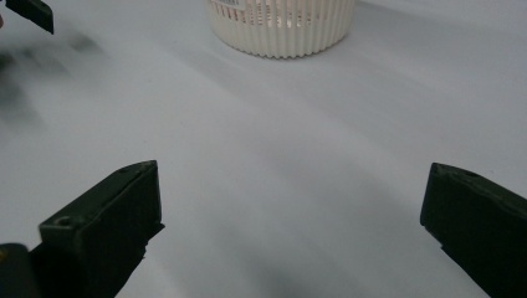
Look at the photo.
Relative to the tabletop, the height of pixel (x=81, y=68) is 0.000 m.
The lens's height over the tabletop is 0.144 m.
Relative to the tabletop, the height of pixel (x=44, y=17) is 0.044 m.
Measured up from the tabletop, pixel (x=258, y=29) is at 0.028 m.
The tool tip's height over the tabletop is 0.051 m.
